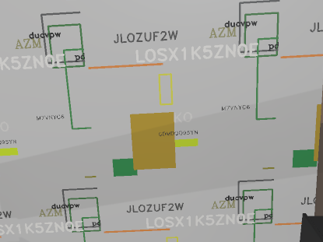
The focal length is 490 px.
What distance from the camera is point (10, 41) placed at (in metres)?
0.131

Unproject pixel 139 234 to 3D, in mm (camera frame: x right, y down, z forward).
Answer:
(-7, 36, 155)

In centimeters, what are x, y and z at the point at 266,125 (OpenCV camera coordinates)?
(3.0, 0.1, 14.3)

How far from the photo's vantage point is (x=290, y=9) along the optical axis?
131 mm

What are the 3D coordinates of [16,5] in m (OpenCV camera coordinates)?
(-0.039, -0.031, 0.128)

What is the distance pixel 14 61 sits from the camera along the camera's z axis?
0.133 metres

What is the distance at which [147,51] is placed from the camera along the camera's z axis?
5.26 inches

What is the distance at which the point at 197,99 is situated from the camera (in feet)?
0.457

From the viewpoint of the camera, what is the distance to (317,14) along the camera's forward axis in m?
0.132

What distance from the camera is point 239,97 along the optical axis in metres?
0.140

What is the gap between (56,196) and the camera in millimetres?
149

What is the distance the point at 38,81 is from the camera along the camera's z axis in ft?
0.444
